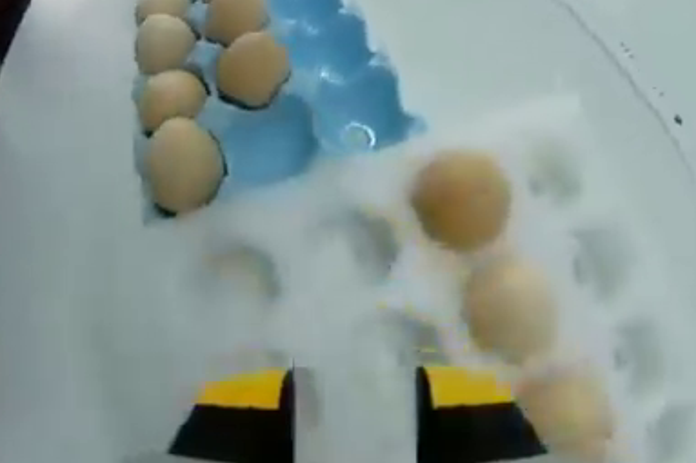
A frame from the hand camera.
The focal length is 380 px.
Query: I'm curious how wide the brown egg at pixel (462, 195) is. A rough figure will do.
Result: about 4 centimeters
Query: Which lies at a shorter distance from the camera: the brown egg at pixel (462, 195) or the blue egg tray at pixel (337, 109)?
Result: the brown egg
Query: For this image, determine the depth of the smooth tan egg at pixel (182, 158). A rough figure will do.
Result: about 16 centimeters
